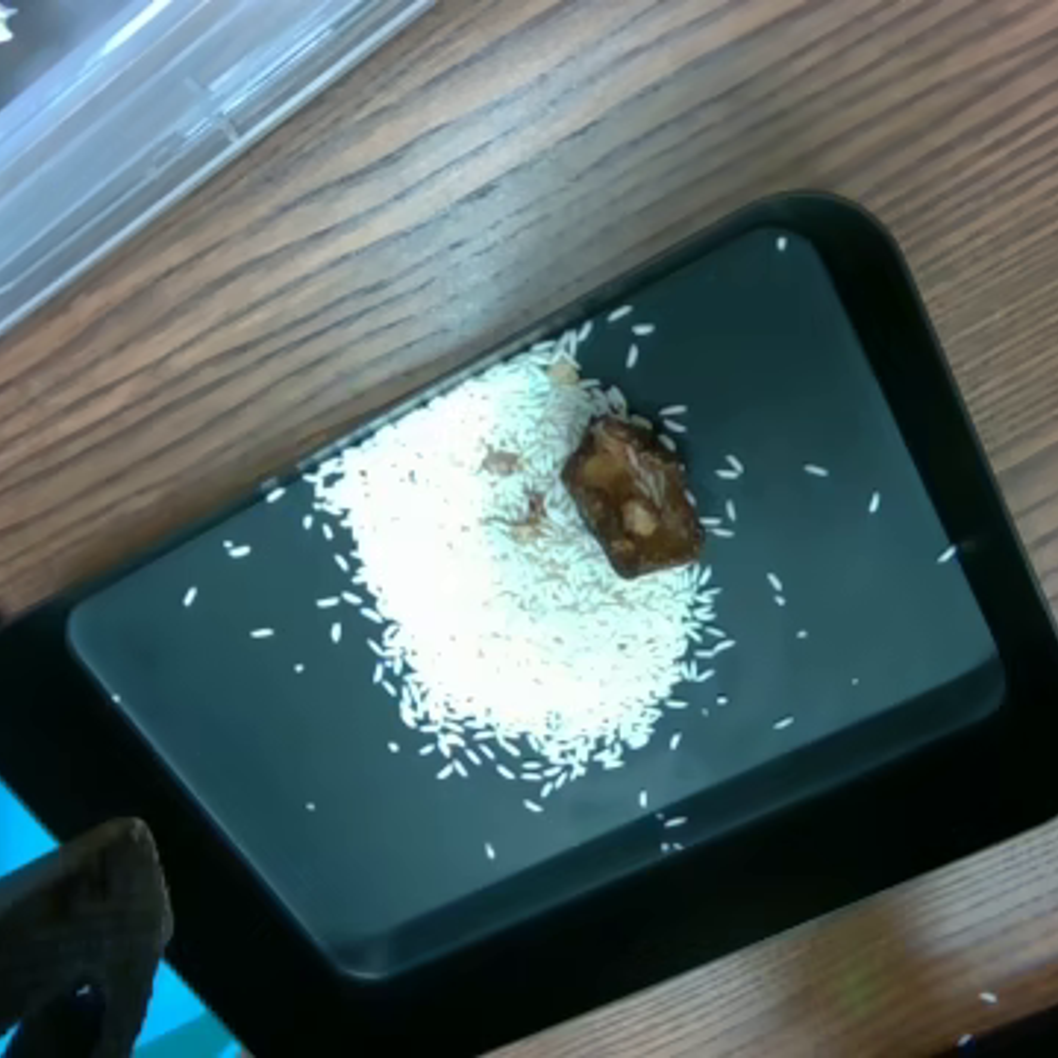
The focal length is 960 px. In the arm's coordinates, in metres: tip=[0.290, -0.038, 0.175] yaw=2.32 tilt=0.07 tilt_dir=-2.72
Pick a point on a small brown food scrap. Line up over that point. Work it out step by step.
Small brown food scrap: at (627, 483)
Going straight down, the gripper lands at: (603, 435)
Error right in the image ≈ 0.006 m
Error up in the image ≈ -0.013 m
Image right, in the arm's axes = (cos(yaw), sin(yaw)) = (cos(2.32), sin(2.32)) = (-0.681, 0.732)
Image up, in the arm's axes = (-sin(yaw), cos(yaw)) = (-0.732, -0.681)
Move = error right · image right + error up · image up = 0.006 · (-0.681, 0.732) + (-0.013) · (-0.732, -0.681) = (0.005, 0.013) m
Goal = tip + move = (0.290, -0.038) + (0.005, 0.013) = (0.295, -0.025) m
Distance to move = √(0.005² + 0.013²) = 0.014 m
Lined up already (within 0.02 m)? 0.014 < 0.02, so yes
